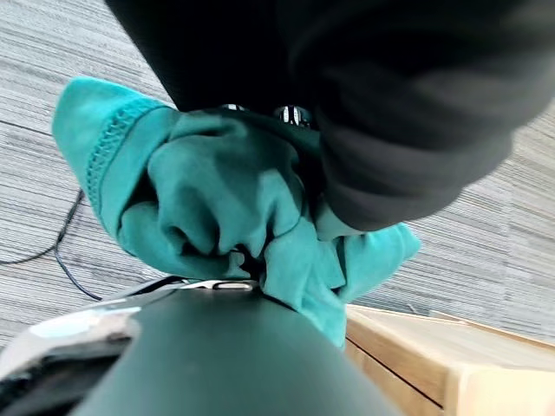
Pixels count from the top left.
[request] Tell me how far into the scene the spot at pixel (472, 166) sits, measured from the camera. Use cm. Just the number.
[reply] 6.8
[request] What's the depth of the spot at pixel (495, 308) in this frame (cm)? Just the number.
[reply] 83.2
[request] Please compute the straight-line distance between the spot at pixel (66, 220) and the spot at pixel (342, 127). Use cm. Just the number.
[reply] 69.2
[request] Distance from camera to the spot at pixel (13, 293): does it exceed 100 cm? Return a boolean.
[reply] False
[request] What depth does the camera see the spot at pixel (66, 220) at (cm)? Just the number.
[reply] 56.2
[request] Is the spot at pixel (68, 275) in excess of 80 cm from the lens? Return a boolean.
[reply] False
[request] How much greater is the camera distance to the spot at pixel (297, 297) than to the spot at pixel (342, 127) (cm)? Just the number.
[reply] 2.4
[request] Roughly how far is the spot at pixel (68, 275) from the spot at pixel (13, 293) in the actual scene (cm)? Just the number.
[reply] 10.2
